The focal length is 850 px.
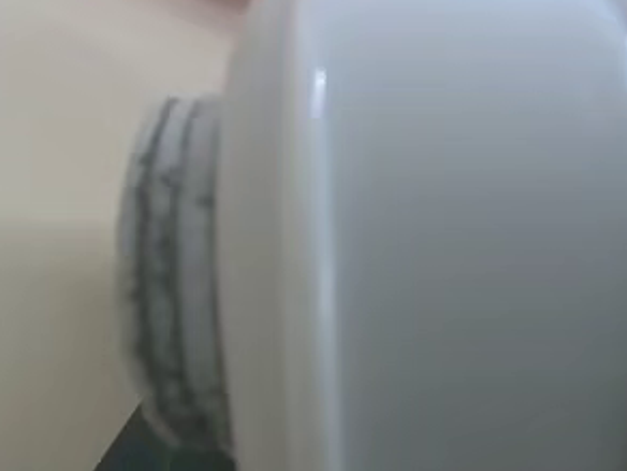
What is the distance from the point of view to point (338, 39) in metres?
0.06

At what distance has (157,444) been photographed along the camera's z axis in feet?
0.22

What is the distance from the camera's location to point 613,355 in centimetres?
5.5

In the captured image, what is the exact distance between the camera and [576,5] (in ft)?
0.20

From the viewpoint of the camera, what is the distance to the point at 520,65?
0.189 ft

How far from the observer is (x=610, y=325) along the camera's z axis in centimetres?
5.5

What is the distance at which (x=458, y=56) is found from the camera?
0.190 feet
